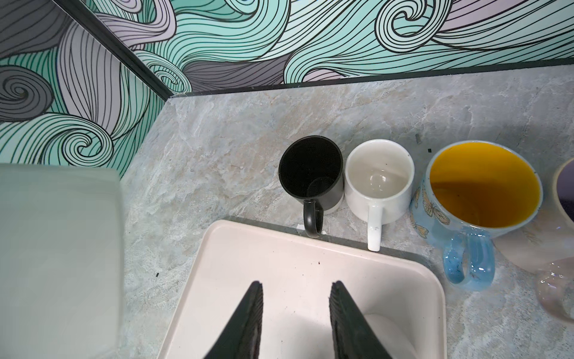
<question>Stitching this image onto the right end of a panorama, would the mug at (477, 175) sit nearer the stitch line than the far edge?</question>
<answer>No.</answer>
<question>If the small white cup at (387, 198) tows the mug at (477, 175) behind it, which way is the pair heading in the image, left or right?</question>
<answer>Left.</answer>
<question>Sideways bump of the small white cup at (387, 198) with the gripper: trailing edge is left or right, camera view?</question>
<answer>Left.</answer>
